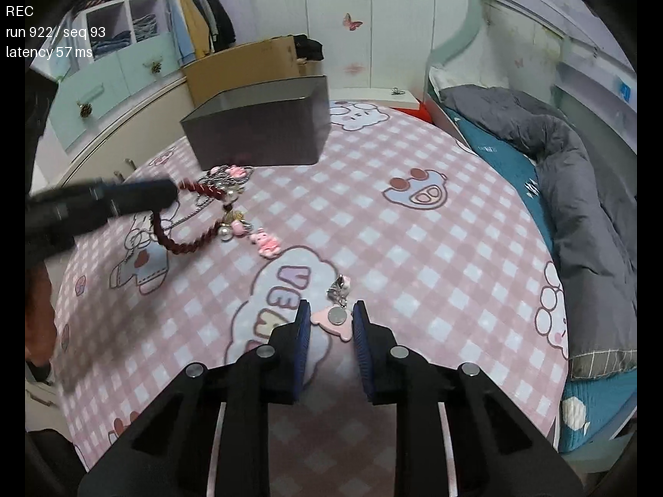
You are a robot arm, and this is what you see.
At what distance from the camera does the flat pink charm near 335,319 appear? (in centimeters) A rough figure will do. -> Around 13 cm.
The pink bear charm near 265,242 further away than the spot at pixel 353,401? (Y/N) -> Y.
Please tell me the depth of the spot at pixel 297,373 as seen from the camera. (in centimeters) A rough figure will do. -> Around 7 cm.
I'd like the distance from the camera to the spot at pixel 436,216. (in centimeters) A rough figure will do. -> Around 17 cm.
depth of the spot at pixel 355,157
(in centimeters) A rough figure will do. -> Around 22 cm.
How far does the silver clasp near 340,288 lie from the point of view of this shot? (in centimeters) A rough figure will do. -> Around 14 cm.
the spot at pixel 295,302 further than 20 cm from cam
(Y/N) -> N.
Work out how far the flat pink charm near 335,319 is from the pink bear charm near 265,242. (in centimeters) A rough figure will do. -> Around 7 cm.
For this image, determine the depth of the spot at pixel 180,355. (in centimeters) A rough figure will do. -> Around 12 cm.
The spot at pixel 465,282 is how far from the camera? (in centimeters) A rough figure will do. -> Around 13 cm.
